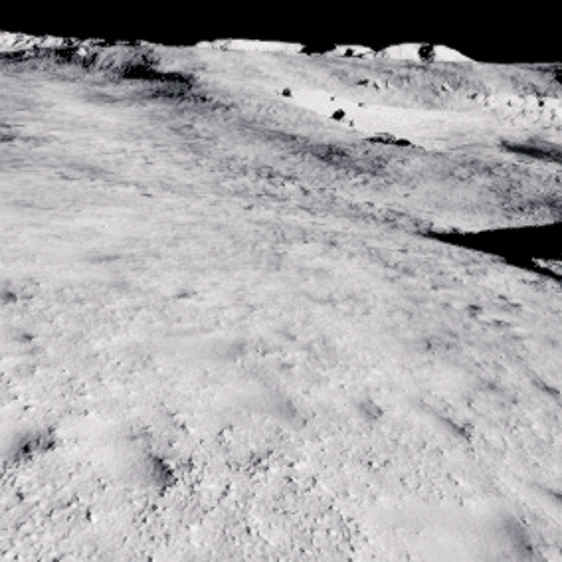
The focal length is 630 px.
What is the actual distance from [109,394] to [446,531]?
10.8ft

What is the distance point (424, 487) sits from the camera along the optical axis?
6260mm

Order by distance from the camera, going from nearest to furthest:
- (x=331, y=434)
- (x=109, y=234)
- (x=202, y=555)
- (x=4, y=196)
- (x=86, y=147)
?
1. (x=202, y=555)
2. (x=331, y=434)
3. (x=109, y=234)
4. (x=4, y=196)
5. (x=86, y=147)

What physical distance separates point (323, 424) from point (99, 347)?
8.92ft

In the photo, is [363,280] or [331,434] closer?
[331,434]

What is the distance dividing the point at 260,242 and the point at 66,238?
696 centimetres

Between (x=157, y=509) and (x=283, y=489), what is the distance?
1255 millimetres

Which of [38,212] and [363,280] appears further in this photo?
[363,280]

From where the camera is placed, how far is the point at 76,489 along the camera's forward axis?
179 inches

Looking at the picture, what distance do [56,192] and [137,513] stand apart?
1480cm

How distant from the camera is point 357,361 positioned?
9506mm

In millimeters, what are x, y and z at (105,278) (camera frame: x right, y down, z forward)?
(-2935, -45, 10140)

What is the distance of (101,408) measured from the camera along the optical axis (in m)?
5.86

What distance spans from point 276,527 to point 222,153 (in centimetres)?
6017

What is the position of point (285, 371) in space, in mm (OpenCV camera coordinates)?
(6, 1176, 8289)

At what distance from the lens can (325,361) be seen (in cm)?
912

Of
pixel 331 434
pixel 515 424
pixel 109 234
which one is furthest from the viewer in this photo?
pixel 109 234

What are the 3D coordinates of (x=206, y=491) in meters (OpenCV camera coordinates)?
(-0.63, 1.72, 5.07)

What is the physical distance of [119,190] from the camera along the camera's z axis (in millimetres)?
22595

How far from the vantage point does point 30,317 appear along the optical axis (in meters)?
7.53

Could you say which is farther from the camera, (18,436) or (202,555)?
(18,436)

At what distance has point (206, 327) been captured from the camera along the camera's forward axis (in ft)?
29.9

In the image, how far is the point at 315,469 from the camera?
19.6 ft
